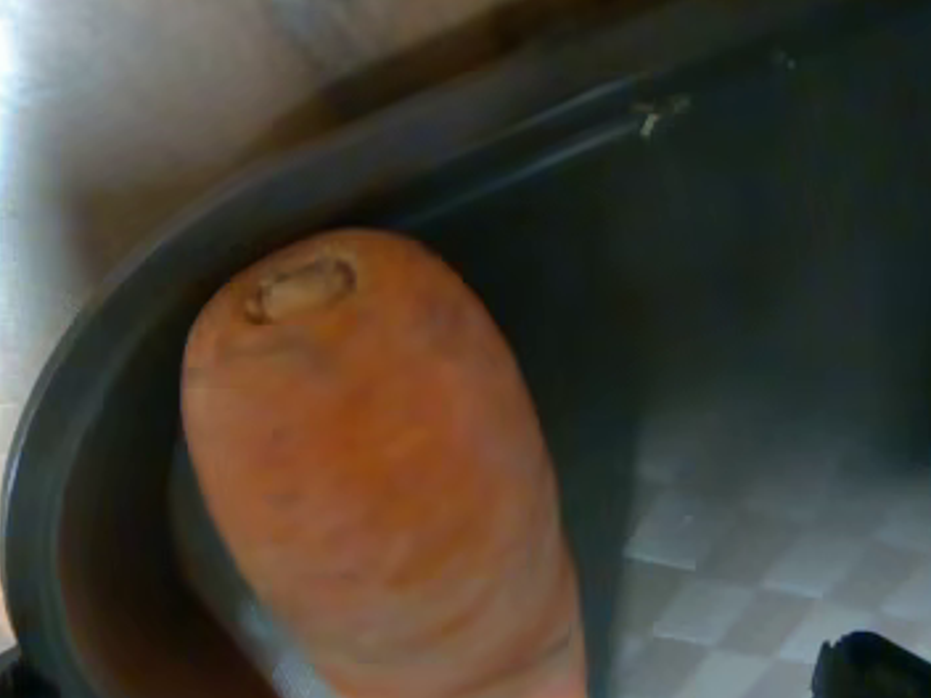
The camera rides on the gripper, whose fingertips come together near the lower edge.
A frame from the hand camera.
Question: Hey, is the carrot @ x=376, y=524 within 60 millimetres of your fingertips right now? Write 1 for yes and 0 for no.
Answer: 1

